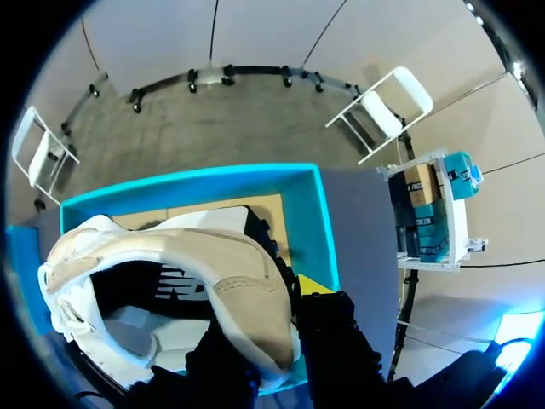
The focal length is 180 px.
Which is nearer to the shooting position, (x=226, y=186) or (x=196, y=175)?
(x=196, y=175)

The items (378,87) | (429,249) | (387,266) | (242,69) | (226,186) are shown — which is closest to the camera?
(226,186)

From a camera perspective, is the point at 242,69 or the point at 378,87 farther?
the point at 378,87

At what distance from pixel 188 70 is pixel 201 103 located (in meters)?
0.357

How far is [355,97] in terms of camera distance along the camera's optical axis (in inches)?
63.65

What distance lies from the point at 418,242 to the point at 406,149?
4.318ft

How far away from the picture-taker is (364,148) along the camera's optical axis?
1501 mm

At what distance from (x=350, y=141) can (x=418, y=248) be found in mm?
1069

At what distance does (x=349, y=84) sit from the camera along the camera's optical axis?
156.3cm

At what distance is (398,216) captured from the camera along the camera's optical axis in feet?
4.033

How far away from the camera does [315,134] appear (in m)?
1.346

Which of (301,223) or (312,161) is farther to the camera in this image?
(312,161)

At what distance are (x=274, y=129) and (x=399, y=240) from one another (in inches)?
52.19

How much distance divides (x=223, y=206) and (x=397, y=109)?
2.261 metres

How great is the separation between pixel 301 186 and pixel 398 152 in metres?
2.045

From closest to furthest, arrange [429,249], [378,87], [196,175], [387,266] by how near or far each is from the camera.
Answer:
[196,175]
[387,266]
[429,249]
[378,87]

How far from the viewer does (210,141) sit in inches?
42.26

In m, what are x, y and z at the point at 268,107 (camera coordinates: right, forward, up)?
(-0.127, 1.249, 0.801)

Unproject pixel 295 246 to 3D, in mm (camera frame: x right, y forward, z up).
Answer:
(17, 298, -62)

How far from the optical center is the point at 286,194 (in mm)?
304

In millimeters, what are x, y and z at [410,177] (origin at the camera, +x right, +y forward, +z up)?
(894, 1032, 226)

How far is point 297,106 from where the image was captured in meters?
1.340

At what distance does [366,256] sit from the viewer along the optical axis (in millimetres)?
391
